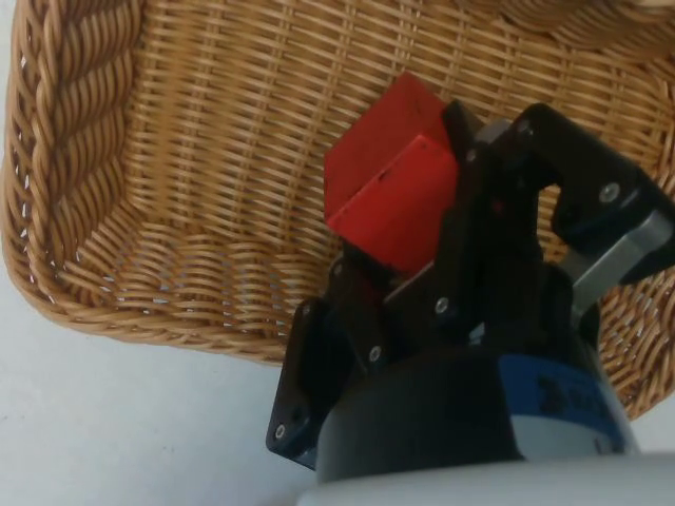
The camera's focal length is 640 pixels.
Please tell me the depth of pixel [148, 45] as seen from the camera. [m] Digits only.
0.260
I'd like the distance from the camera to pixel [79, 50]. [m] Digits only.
0.226
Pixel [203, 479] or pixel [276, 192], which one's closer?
pixel [276, 192]
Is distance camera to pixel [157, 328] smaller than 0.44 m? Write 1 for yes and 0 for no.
1
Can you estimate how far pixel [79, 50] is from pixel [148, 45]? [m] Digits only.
0.039
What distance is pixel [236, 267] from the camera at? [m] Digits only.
0.292
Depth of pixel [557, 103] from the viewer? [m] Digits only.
0.289
